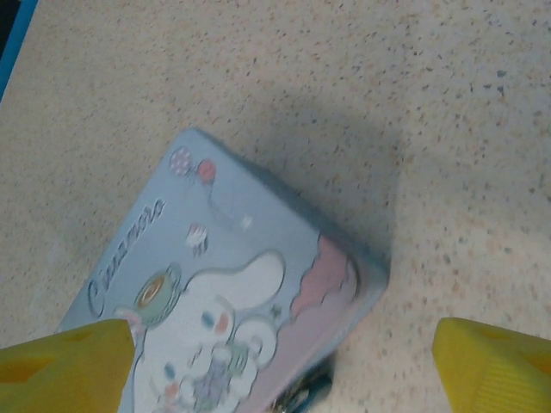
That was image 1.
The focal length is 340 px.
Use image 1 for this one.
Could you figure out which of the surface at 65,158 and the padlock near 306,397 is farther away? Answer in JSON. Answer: {"answer": "surface at 65,158"}
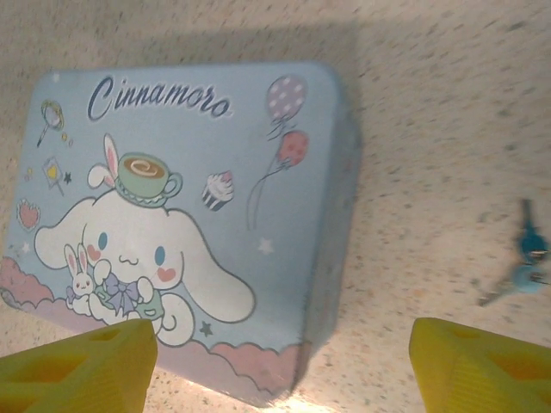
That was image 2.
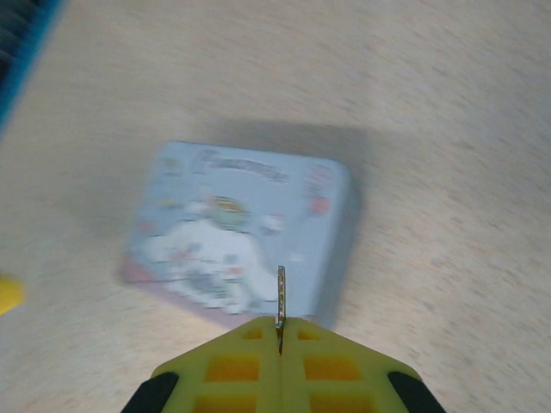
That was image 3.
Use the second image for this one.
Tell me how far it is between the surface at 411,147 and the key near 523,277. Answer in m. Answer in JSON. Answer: {"answer_m": 0.082}
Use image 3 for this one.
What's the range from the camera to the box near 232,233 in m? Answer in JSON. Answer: {"answer_m": 0.244}
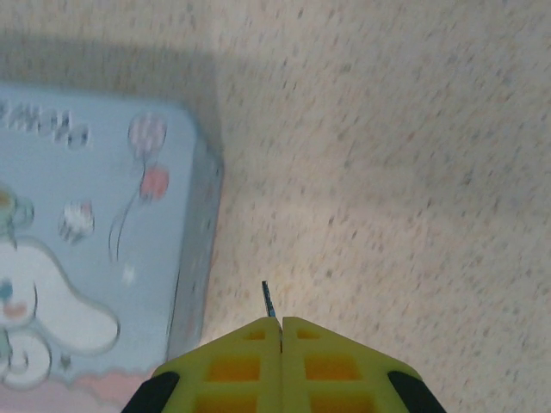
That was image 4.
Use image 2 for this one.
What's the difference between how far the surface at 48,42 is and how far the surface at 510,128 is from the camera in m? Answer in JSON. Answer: {"answer_m": 0.139}
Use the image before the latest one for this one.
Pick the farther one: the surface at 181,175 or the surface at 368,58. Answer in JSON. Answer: {"answer": "surface at 368,58"}
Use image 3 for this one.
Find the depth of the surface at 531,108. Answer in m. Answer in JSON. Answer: {"answer_m": 0.254}
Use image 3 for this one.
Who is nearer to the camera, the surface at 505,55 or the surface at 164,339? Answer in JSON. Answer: {"answer": "surface at 505,55"}
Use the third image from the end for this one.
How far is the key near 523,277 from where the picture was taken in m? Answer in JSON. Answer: {"answer_m": 0.156}
